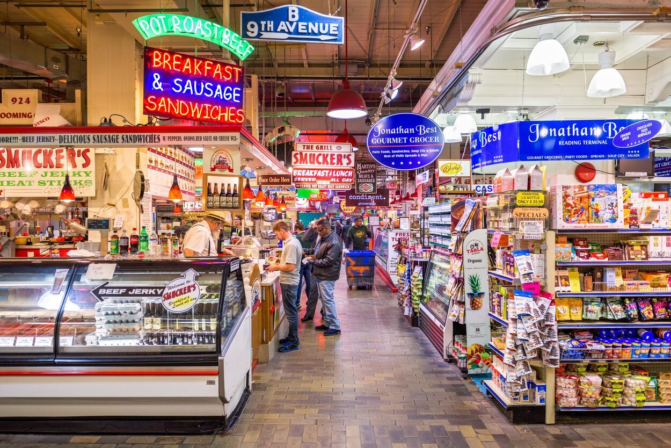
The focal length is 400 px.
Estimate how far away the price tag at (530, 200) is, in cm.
399.0
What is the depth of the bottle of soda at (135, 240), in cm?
528.5
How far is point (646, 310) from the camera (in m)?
4.117
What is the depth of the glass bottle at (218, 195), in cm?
597.3
